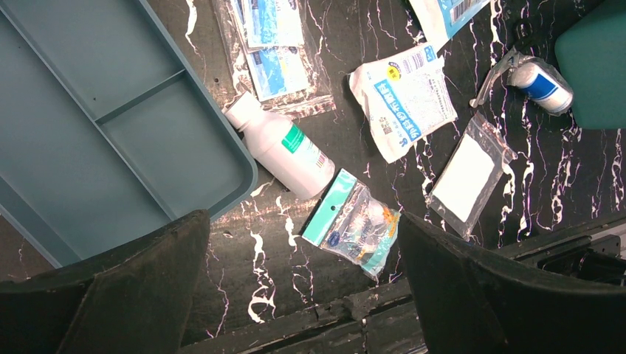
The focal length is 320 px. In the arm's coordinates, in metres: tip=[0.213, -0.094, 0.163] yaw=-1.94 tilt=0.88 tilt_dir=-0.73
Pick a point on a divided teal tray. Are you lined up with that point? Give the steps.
Divided teal tray: pixel (125, 153)
Spot straight below the gripper: (244, 191)
Gap right in the picture ~ -0.089 m
Gap up in the picture ~ 0.031 m
Picture right, in the arm's axes = (cos(yaw), sin(yaw)) = (cos(-1.94), sin(-1.94)) = (-0.361, -0.933)
Picture up, in the arm's axes = (-sin(yaw), cos(yaw)) = (0.933, -0.361)
Move = gap right * picture right + gap up * picture up = -0.089 * (-0.361, -0.933) + 0.031 * (0.933, -0.361) = (0.061, 0.072) m
Target = tip + move = (0.213, -0.094) + (0.061, 0.072) = (0.274, -0.022) m
Distance to move = sqrt(0.061**2 + 0.072**2) = 0.094 m
Lined up (within 0.02 m)? 0.094 >= 0.02, so no
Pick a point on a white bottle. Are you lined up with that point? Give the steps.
White bottle: pixel (279, 145)
Spot straight below the gripper: (244, 191)
Gap right in the picture ~ 0.024 m
Gap up in the picture ~ 0.037 m
Picture right, in the arm's axes = (cos(yaw), sin(yaw)) = (cos(-1.94), sin(-1.94)) = (-0.361, -0.933)
Picture up, in the arm's axes = (-sin(yaw), cos(yaw)) = (0.933, -0.361)
Move = gap right * picture right + gap up * picture up = 0.024 * (-0.361, -0.933) + 0.037 * (0.933, -0.361) = (0.026, -0.036) m
Target = tip + move = (0.213, -0.094) + (0.026, -0.036) = (0.239, -0.130) m
Distance to move = sqrt(0.026**2 + (-0.036)**2) = 0.044 m
Lined up (within 0.02 m)? 0.044 >= 0.02, so no
